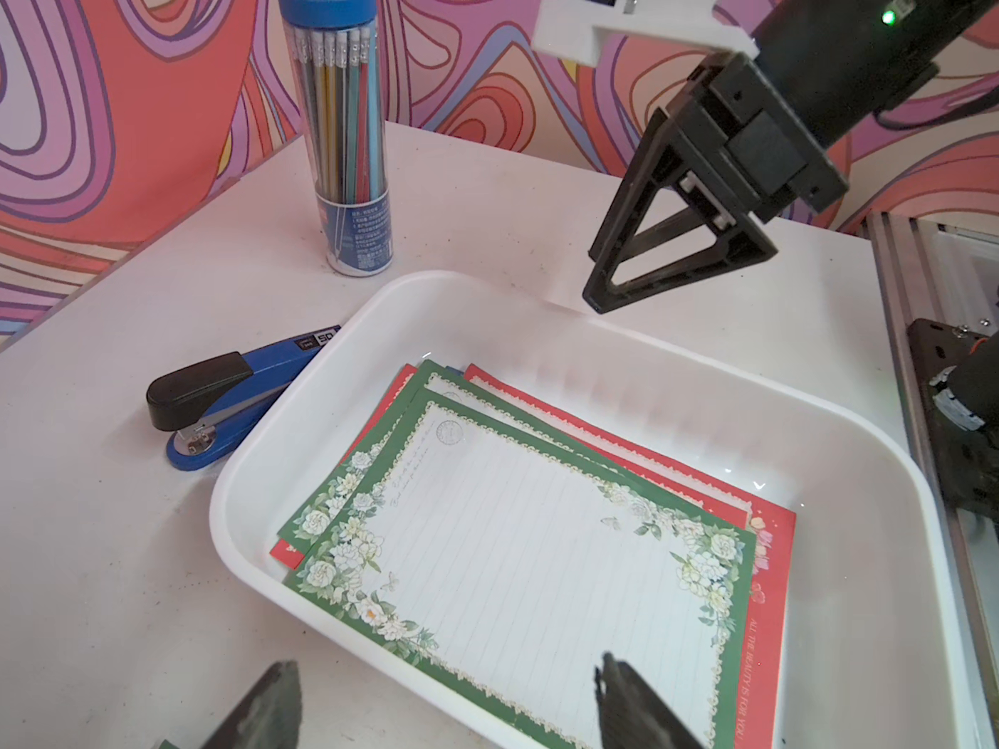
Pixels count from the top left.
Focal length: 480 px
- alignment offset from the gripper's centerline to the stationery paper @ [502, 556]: right: 3.6 cm, then down: 12.3 cm
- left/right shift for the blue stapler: left: 15.9 cm
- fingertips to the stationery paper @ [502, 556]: 21.6 cm
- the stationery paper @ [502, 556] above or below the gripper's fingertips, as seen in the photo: above
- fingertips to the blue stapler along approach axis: 22.9 cm
